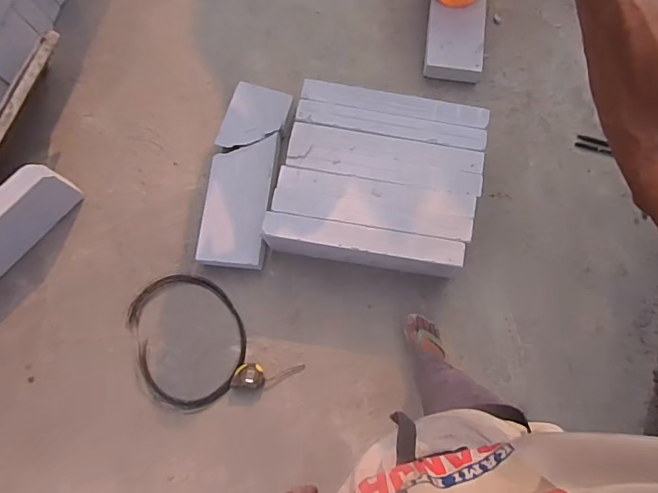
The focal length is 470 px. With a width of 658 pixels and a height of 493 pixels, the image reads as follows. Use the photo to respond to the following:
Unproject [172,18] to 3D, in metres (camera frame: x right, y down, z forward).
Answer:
(-0.548, -0.808, 1.711)

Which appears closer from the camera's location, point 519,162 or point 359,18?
point 519,162

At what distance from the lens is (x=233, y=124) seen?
155.6 cm

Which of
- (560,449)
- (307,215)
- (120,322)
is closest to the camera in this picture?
(560,449)

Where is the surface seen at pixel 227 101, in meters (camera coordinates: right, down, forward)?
(-0.338, -0.487, 1.611)

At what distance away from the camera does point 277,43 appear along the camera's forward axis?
1623mm

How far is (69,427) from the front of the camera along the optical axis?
1458 mm

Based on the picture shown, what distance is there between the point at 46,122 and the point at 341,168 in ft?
3.488

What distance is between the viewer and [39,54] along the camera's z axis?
4.861 feet

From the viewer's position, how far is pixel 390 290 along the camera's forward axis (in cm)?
146.4

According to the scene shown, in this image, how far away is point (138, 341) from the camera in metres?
1.500

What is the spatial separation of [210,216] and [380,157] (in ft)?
1.849

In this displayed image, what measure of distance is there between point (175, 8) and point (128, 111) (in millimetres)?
415

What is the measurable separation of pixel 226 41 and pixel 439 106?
0.763 meters

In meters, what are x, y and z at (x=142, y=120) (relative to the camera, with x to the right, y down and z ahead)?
(-0.638, -0.435, 1.670)

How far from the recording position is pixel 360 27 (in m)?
1.741

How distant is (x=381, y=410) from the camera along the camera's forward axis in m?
1.404

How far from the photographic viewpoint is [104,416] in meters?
1.465

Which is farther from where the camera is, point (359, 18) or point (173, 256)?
point (359, 18)

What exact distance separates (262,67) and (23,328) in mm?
1123

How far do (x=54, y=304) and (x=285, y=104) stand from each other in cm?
97.4

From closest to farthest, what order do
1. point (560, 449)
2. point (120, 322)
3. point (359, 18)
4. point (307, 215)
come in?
point (560, 449), point (307, 215), point (120, 322), point (359, 18)
